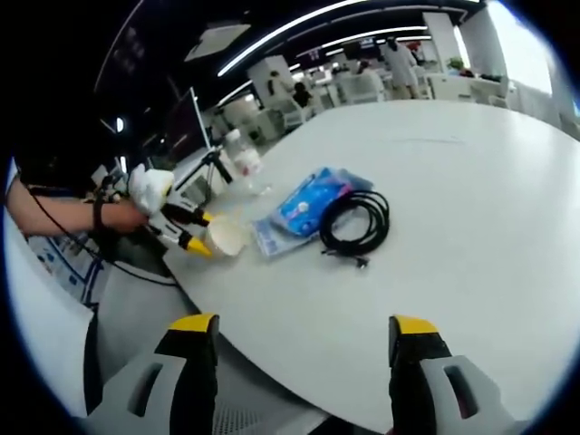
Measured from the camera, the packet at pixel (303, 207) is 0.319 meters away.
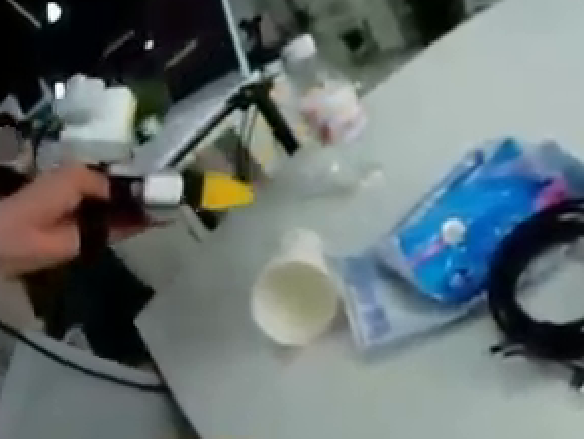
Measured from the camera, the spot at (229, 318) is 0.429 meters away.
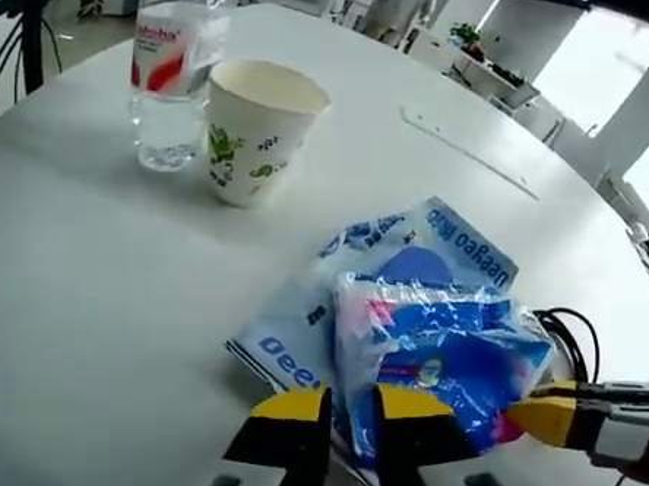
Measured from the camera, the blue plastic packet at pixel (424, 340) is 0.143 meters away.
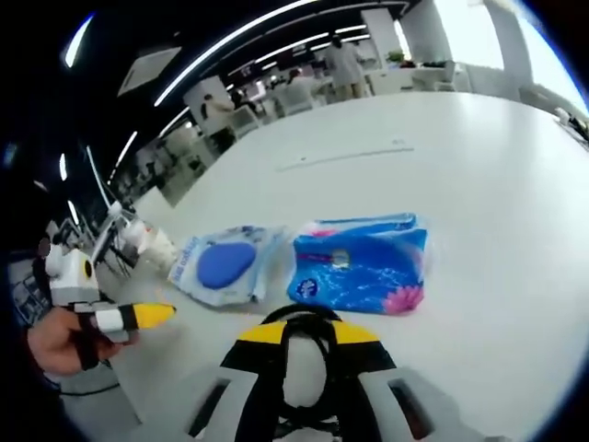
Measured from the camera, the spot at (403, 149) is 0.300 meters away.
